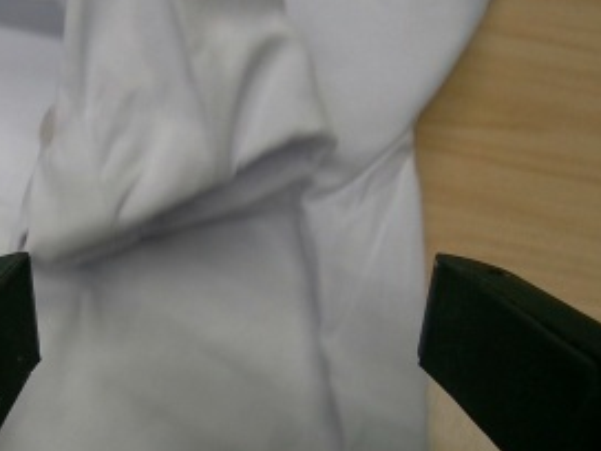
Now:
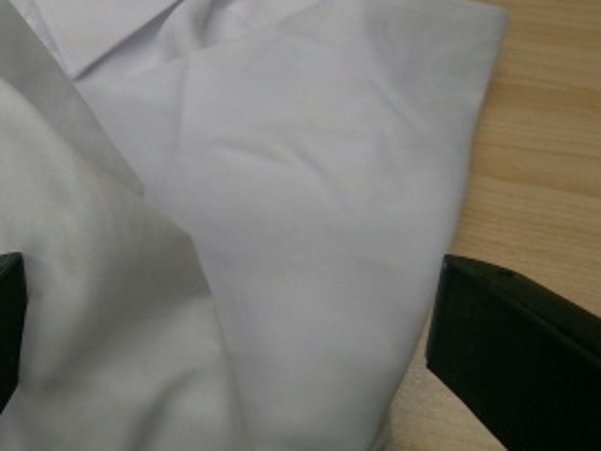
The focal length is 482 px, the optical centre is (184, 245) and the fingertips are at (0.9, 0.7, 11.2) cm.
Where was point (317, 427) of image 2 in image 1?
[360, 112]
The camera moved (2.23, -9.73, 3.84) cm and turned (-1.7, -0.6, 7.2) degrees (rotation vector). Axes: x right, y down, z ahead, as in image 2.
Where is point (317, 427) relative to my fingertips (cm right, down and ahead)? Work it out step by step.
Match in image 1: (360, 112)
Lens distortion: small
Corrected for the turn = (360, 112) rotated by (1.7, 0.6, -7.2) degrees = (348, 74)
Parallax in y = 74 − 427 = -353 px
Pixels from centre = 74 − 245 = -171 px
Depth = (focal length × move down − pixels from centre × move ahead) / parallax = (482 × (-9.73) − (-171) × 3.84) / (-353) = (-4689.86 − (-656.64)) / (-353) = -4033.22 / (-353) = 11.4 cm
Right of the camera = (x − centre x) × depth / focal length = (317 − 184) × 11.4 / 482 = 3.1 cm
Down from the camera = (y − centre y) × depth / focal length = (427 − 245) × 11.4 / 482 = 4.3 cm
Offset = (right, down, depth) − fingertips = (3.1, 4.3, 11.4) − (0.9, 0.7, 11.2) = (2.2, 3.6, 0.2) cm
Between the fingers? no
